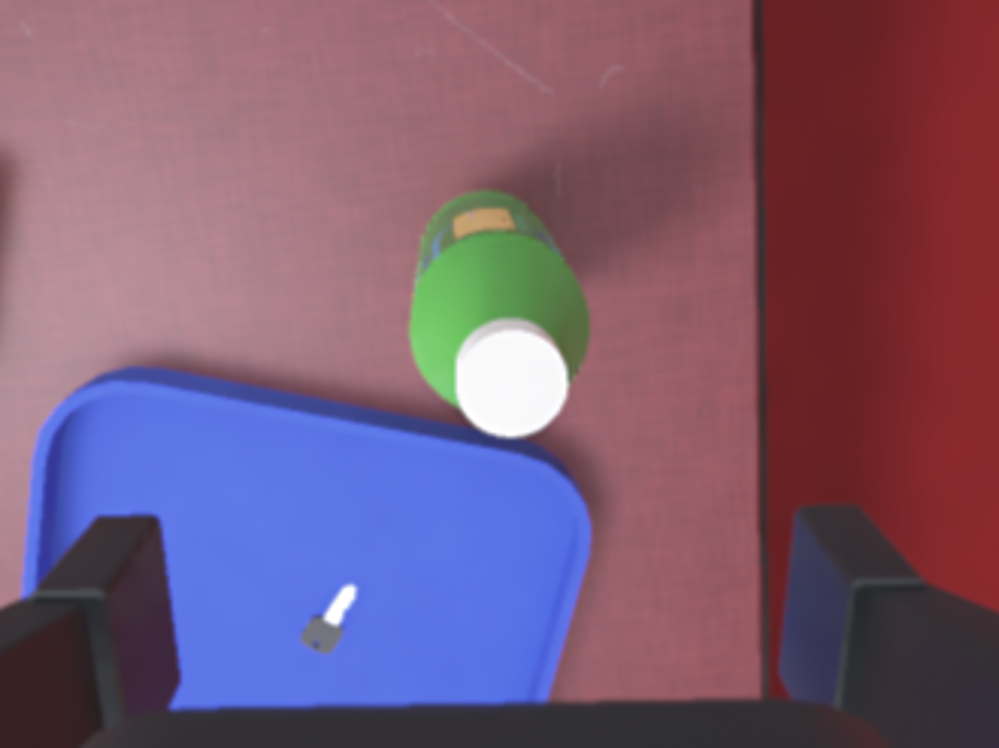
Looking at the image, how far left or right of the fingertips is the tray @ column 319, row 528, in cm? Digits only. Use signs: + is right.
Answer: -7.7
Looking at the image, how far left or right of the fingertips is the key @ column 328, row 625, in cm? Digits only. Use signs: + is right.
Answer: -7.5
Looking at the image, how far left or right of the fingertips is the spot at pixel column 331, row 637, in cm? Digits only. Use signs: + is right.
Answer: -7.4
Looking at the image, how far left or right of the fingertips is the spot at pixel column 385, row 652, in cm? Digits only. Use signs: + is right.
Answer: -4.7
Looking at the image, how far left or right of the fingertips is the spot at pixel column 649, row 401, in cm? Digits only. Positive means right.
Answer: +8.2
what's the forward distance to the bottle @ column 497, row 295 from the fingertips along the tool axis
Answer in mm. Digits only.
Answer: 163
